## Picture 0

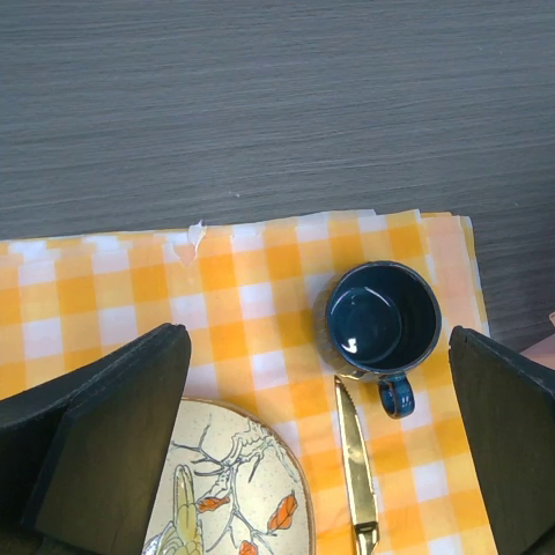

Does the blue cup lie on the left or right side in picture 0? Right
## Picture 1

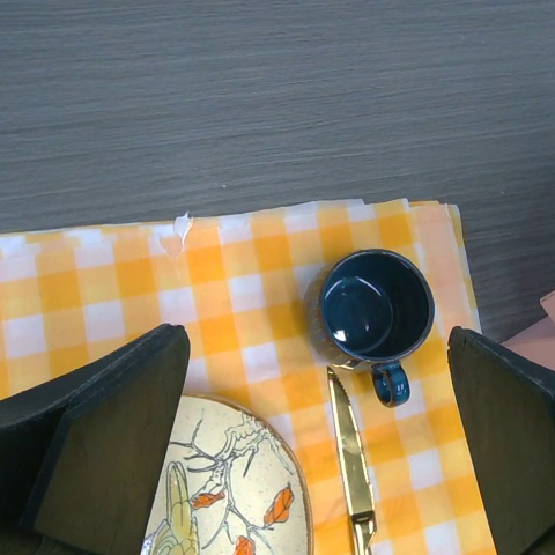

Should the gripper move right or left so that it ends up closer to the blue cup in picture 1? Right
